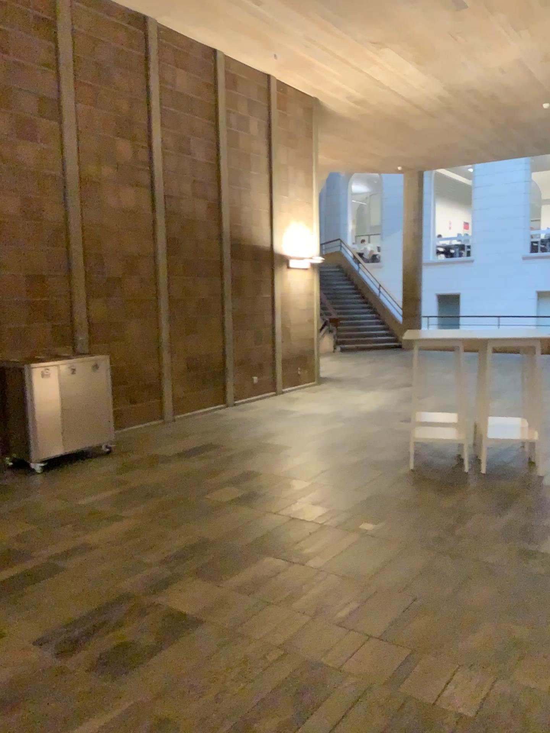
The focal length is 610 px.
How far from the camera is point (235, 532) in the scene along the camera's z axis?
403cm

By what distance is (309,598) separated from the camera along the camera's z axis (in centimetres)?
315

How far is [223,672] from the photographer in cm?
255

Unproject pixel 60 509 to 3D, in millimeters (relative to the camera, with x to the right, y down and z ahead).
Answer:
(-1584, 1066, 4496)

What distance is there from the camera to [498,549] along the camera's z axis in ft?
12.0

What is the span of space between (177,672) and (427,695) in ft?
3.31

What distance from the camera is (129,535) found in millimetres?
4012

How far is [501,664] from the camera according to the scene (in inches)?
101

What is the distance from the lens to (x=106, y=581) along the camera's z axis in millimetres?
3377

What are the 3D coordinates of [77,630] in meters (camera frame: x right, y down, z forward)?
(-0.94, 1.25, 2.89)

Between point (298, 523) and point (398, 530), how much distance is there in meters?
0.67

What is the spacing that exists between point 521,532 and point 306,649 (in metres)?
1.88

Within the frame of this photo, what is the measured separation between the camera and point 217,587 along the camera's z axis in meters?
3.29

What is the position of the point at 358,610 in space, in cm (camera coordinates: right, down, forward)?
(40, 121, 302)

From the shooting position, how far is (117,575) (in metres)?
3.44
